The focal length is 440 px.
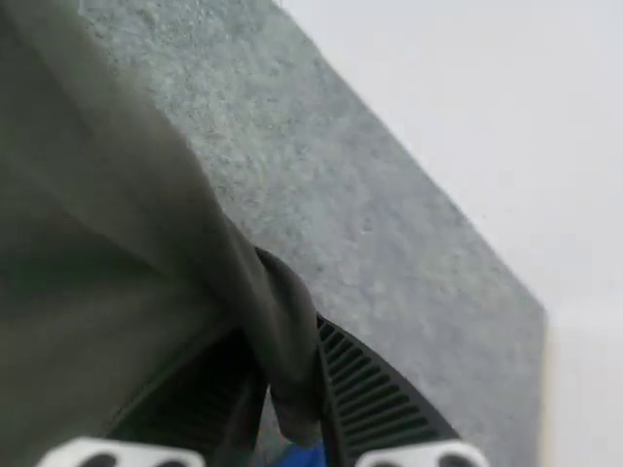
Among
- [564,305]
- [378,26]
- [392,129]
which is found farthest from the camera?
[564,305]

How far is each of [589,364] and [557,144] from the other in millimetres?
240

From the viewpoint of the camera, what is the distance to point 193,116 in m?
0.24

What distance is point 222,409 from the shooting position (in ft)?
0.29

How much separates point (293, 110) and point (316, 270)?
0.11m

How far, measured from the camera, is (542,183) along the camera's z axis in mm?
390

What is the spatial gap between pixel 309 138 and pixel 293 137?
1.4cm

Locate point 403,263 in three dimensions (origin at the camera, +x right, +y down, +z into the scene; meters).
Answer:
(0.065, 0.023, 0.342)

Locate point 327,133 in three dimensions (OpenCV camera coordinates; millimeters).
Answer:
(5, -71, 310)

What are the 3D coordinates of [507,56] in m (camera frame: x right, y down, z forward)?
(0.130, -0.124, 0.307)

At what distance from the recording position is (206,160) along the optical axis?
9.41 inches

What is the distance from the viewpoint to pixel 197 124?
0.783 feet

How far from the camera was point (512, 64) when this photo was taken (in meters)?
0.31

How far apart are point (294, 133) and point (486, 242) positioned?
25.4cm

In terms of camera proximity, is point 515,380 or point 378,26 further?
point 515,380

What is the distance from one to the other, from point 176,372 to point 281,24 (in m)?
0.27

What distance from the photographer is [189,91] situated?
0.784 ft

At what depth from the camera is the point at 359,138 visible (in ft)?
1.09

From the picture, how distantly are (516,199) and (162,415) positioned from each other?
39.8cm

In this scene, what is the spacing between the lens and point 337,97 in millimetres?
324

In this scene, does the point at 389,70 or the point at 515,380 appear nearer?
the point at 389,70

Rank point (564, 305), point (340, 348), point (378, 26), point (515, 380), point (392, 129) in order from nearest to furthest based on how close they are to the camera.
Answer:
point (340, 348)
point (378, 26)
point (392, 129)
point (515, 380)
point (564, 305)

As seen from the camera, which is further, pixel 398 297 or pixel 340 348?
pixel 398 297
